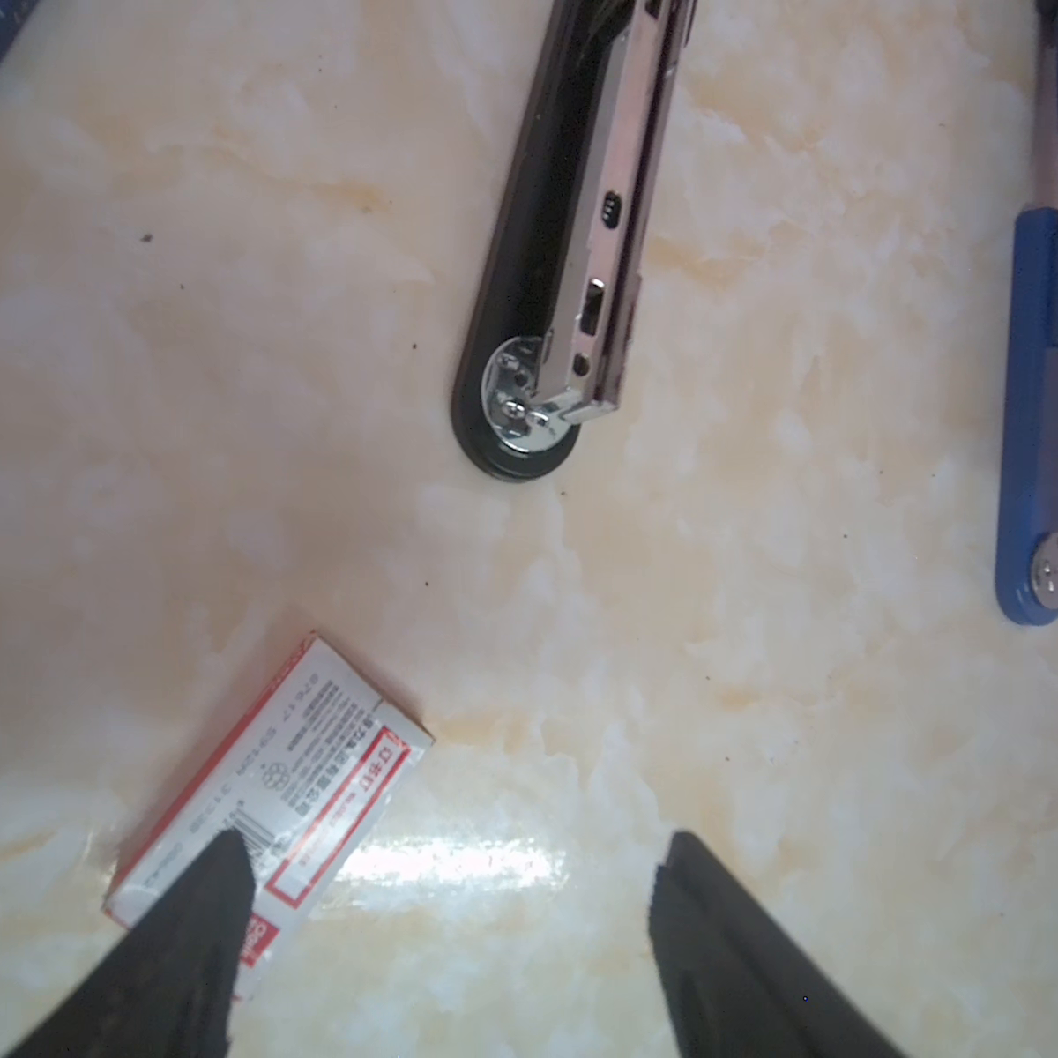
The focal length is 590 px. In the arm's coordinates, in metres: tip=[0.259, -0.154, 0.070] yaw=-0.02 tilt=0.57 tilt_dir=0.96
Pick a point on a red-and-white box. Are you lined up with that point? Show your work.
Red-and-white box: at (303, 778)
Spot straight below the gripper: (373, 751)
Error right in the image ≈ -0.017 m
Error up in the image ≈ -0.004 m
Image right, in the arm's axes = (cos(yaw), sin(yaw)) = (cos(-0.02), sin(-0.02)) = (1.000, -0.020)
Image up, in the arm's axes = (-sin(yaw), cos(yaw)) = (0.020, 1.000)
Move = error right * image right + error up * image up = -0.017 * (1.000, -0.020) + (-0.004) * (0.020, 1.000) = (-0.017, -0.004) m
Target = tip + move = (0.259, -0.154) + (-0.017, -0.004) = (0.242, -0.158) m
Length of the move = sqrt((-0.017)^2 + (-0.004)^2) = 0.017 m
Lined up (within 0.02 m)? 0.017 < 0.02, so yes
